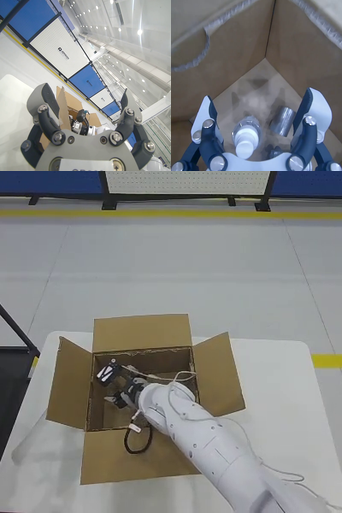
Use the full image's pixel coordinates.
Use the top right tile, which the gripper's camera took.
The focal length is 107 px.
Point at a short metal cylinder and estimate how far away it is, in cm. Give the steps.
Pixel: (282, 120)
Endpoints: (276, 133), (287, 107)
Size in pixels = sqrt((287 - 276)^2 + (133 - 107)^2) = 28 px
Physical size ≈ 5.1 cm
Distance = focal length * physical size / size in pixels = 107 * 5.1 / 28 = 19.5 cm
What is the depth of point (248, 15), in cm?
10.8
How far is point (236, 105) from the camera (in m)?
0.23
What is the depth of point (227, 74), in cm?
18.4
